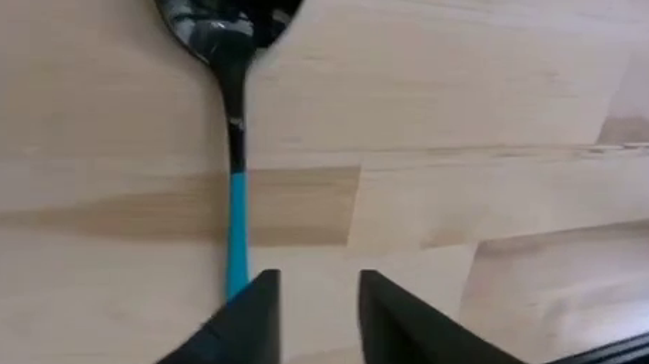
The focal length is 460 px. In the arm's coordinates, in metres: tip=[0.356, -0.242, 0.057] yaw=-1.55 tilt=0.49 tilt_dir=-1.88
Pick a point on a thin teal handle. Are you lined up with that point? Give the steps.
Thin teal handle: pixel (237, 266)
Where the gripper would land: (239, 201)
Offset right in the image ≈ -0.003 m
Offset up in the image ≈ -0.026 m
Image right, in the arm's axes = (cos(yaw), sin(yaw)) = (cos(-1.55), sin(-1.55)) = (0.021, -1.000)
Image up, in the arm's axes = (-sin(yaw), cos(yaw)) = (1.000, 0.021)
Move = offset right · image right + offset up · image up = -0.003 · (0.021, -1.000) + (-0.026) · (1.000, 0.021) = (-0.026, 0.002) m
Target = tip + move = (0.356, -0.242) + (-0.026, 0.002) = (0.330, -0.240) m
Distance to move = √((-0.026)² + 0.002²) = 0.026 m
Lined up (within 0.02 m)? 0.026 ≥ 0.02, so no
